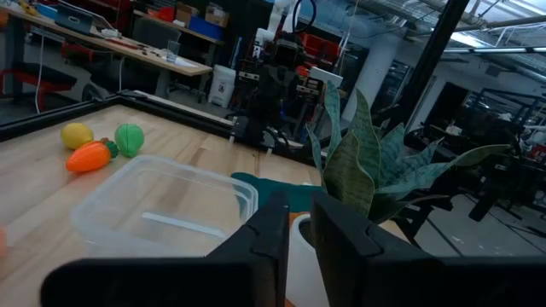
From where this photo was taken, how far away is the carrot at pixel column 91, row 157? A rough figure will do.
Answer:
About 40 cm from the camera.
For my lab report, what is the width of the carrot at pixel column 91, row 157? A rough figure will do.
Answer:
4 cm wide.
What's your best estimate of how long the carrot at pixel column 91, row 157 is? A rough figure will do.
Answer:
Best guess, 8 cm.
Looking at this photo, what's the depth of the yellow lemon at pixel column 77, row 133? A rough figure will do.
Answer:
The yellow lemon at pixel column 77, row 133 sits about 44 cm away.
